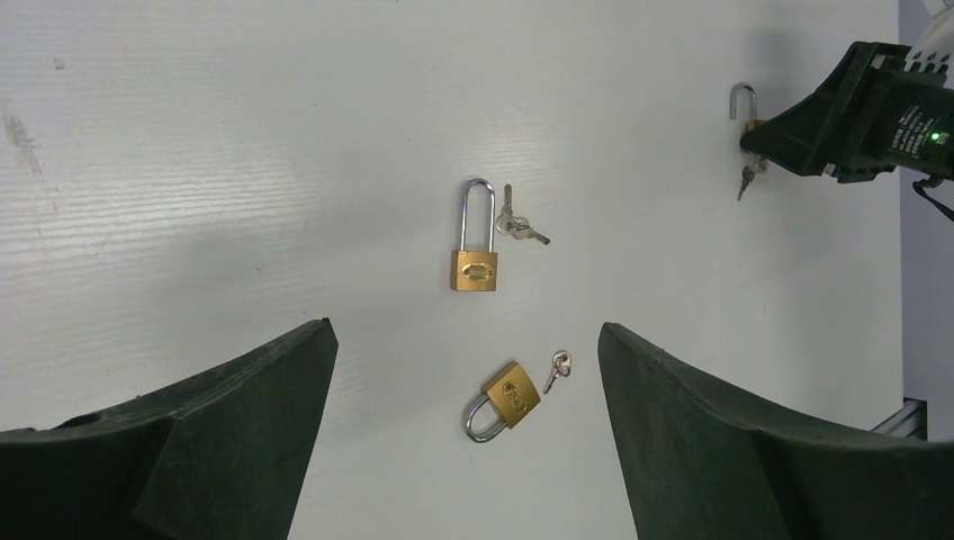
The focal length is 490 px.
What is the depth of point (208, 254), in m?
0.25
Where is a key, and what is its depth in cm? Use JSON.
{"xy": [561, 359], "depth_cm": 36.8}
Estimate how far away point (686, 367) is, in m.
0.10
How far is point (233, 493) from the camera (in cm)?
9.1
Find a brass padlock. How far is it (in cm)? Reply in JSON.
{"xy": [507, 390], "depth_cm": 33.6}
